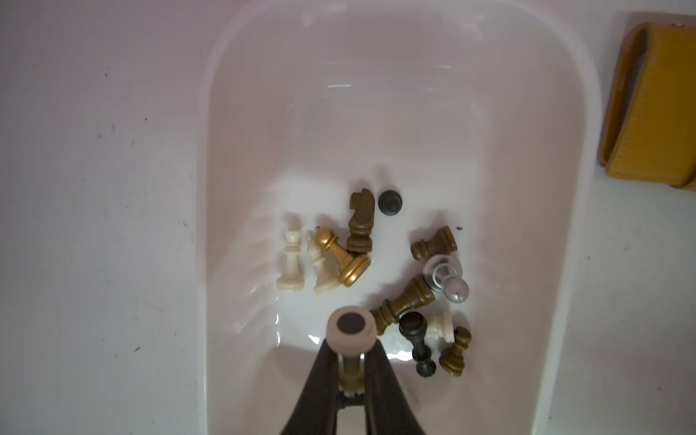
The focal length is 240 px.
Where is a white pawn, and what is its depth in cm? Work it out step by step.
Pixel: (291, 281)
Edges: (290, 230), (290, 290)
Span in the image = 290 - 230 = 60 px
Physical span ≈ 3.9 cm
Distance from the camera = focal length × physical span / span in the image = 240 × 3.9 / 60 = 15.6 cm
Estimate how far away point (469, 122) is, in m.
0.152
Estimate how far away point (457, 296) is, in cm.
15.0
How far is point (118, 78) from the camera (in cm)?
18.0
